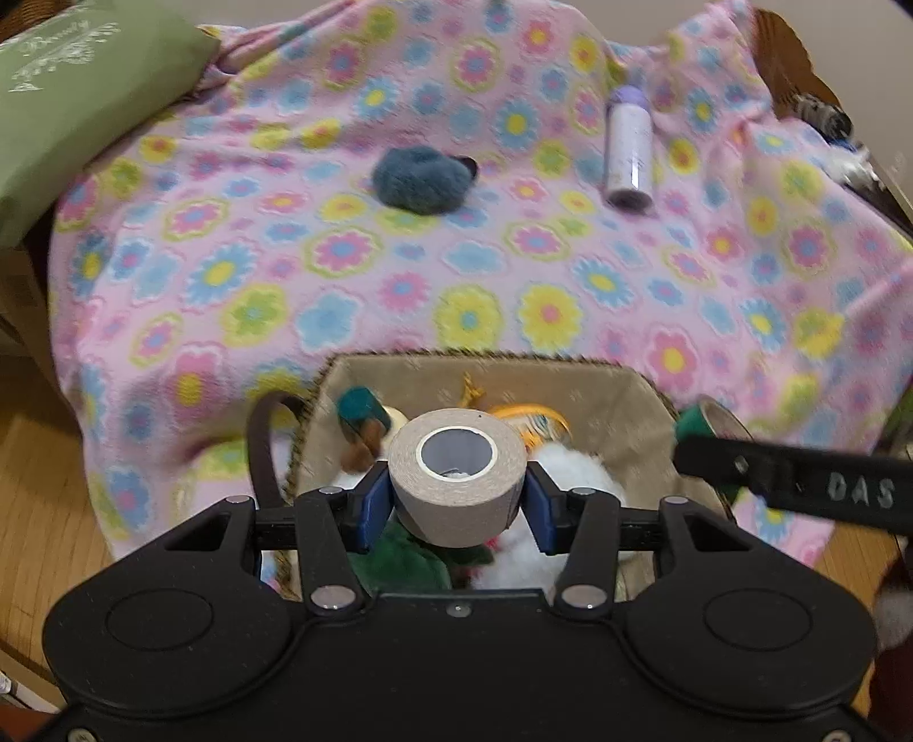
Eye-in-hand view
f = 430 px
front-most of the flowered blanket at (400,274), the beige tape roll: the beige tape roll
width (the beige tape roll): 4cm
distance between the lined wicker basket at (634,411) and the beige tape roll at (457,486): 21cm
